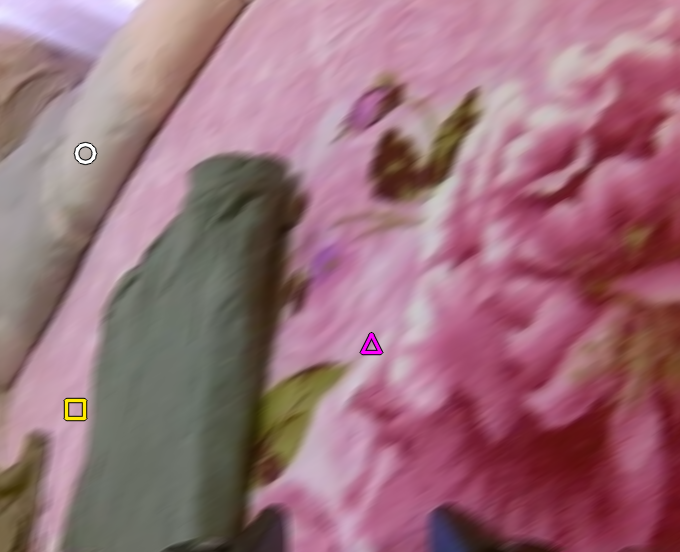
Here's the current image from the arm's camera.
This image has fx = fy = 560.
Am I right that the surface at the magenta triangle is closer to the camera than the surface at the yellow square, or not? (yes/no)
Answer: Yes
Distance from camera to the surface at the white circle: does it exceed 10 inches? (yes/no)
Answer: Yes
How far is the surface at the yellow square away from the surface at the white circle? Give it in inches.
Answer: 16.7
